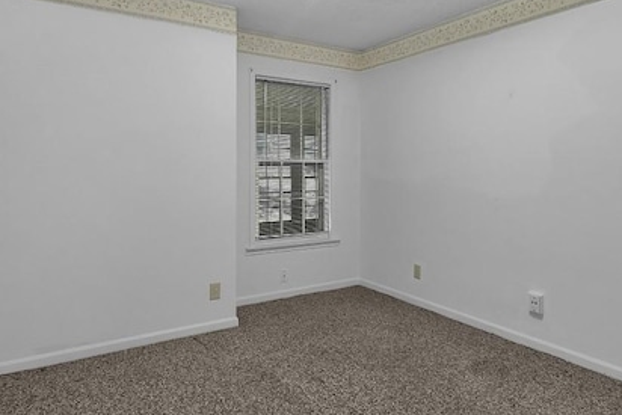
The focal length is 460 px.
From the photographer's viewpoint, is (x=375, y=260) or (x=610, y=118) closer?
(x=610, y=118)

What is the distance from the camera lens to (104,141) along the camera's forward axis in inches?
120

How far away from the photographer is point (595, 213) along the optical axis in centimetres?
268

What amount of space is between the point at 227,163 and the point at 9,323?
1.63 m

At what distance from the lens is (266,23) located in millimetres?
3764

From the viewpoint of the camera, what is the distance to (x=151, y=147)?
126 inches

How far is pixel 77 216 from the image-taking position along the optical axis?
9.87ft

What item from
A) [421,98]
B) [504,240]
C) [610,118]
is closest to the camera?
[610,118]

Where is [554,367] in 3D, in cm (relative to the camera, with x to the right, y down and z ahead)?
(148, 96, 280)

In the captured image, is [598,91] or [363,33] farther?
[363,33]

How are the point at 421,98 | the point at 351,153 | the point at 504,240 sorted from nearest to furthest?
the point at 504,240
the point at 421,98
the point at 351,153

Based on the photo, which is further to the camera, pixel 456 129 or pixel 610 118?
pixel 456 129

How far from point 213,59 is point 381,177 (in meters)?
1.93

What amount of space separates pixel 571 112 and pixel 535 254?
955mm

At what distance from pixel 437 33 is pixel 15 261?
11.1 ft

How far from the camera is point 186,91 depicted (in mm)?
3272

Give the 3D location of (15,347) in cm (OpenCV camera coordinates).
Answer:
(-172, 81, 290)

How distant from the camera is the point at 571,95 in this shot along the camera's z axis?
2.76 metres

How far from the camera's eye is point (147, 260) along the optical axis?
128 inches

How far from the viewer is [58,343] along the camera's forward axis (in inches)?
119

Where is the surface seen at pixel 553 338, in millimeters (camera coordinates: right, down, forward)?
(1566, 841, 2971)

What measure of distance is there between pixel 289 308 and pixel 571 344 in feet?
7.06

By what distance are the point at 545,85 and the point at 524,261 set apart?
46.9 inches
